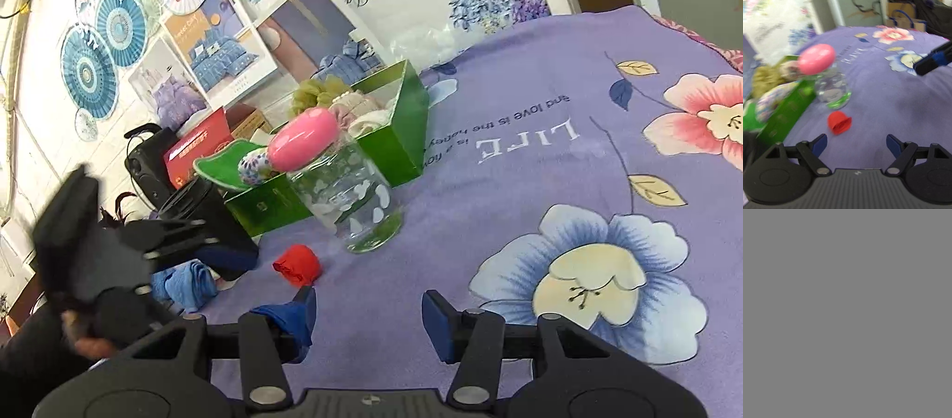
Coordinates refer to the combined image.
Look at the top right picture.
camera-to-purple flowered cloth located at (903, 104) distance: 21.3 cm
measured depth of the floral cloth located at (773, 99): 19.4 cm
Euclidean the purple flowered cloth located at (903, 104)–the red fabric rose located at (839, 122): 12.6 cm
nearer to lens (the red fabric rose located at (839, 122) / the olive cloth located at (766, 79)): The red fabric rose
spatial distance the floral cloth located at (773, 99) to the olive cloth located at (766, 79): 10.0 cm
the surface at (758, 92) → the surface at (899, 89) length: 33.3 cm
